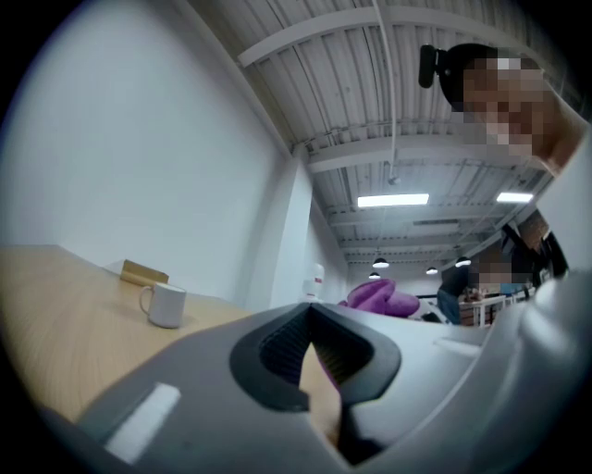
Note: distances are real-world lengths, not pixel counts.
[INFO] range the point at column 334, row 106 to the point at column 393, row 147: 2.9 feet
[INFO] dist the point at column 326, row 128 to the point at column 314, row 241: 6.3 feet
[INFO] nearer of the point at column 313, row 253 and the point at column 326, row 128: the point at column 326, row 128
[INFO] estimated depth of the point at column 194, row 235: 2.4 feet
